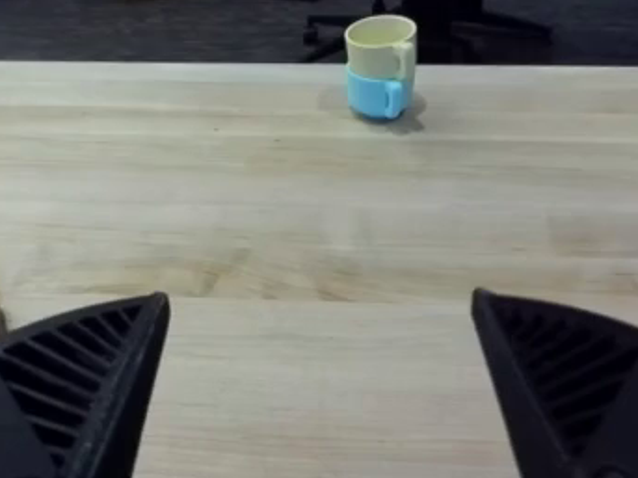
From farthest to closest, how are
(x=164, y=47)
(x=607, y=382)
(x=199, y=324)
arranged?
(x=164, y=47) → (x=199, y=324) → (x=607, y=382)

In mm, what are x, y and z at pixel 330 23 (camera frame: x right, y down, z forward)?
(44, -860, 2716)

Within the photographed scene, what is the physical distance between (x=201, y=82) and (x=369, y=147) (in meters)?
0.18

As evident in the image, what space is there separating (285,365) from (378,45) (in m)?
0.29

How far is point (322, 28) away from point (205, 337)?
259.7 centimetres

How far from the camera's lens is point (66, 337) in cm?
15.4

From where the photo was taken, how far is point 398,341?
1.240 feet

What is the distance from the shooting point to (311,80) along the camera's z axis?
0.62 metres

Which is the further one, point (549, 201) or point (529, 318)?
point (549, 201)

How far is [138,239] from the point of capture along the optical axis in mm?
449

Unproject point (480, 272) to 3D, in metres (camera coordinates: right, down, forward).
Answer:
(0.099, 0.021, 0.420)

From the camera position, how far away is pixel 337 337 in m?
0.38

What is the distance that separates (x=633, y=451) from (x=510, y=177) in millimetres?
402

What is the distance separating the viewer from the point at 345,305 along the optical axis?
400 millimetres

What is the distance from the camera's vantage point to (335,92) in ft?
1.97

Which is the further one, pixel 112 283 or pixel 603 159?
pixel 603 159

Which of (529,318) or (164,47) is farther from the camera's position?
(164,47)

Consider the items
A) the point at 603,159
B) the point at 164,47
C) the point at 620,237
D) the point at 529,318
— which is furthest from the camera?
the point at 164,47

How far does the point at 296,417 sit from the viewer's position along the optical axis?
1.117 feet

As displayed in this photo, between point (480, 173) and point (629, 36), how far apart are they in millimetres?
2430

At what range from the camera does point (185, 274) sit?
1.382 feet

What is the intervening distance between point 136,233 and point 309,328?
0.14m

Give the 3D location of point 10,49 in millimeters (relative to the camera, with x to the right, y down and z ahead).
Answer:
(-1261, -776, 2769)
